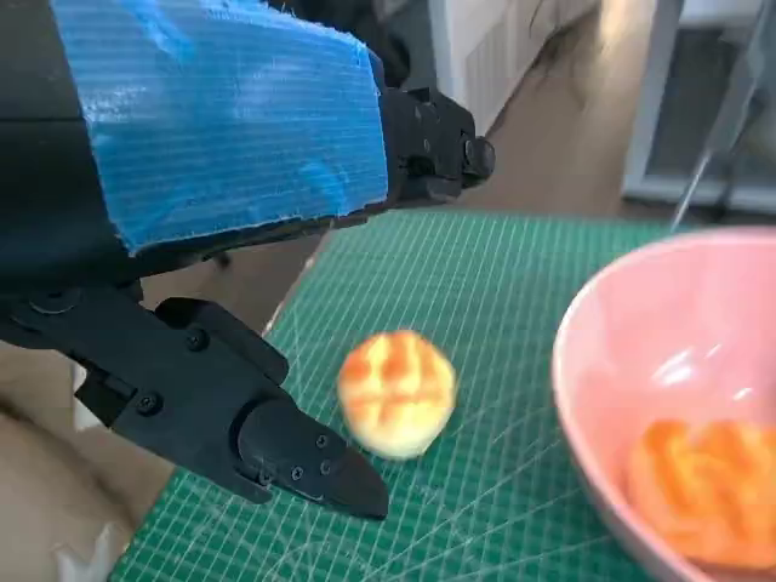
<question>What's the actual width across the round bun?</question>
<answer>0.075 m</answer>
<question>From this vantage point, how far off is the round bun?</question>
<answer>0.285 m</answer>
